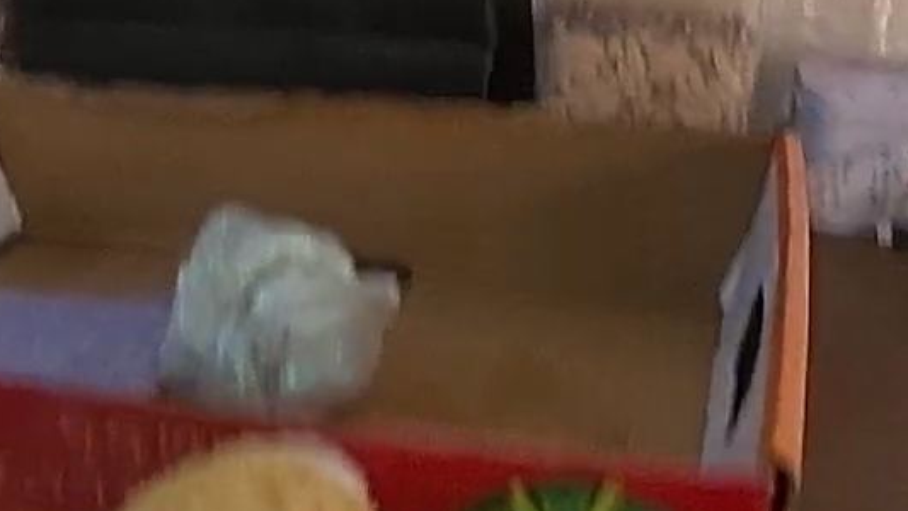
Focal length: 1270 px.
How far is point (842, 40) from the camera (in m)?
0.611
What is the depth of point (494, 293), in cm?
47.9
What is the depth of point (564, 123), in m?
0.453
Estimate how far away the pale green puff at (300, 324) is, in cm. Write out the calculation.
True size: about 6.3 cm
Edge pixels: (172, 293), (382, 345)
Size in pixels = sqrt((382 - 172)^2 + (345 - 293)^2) = 216 px
Distance = focal length * true size / size in pixels = 1270 * 6.3 / 216 = 37.0 cm
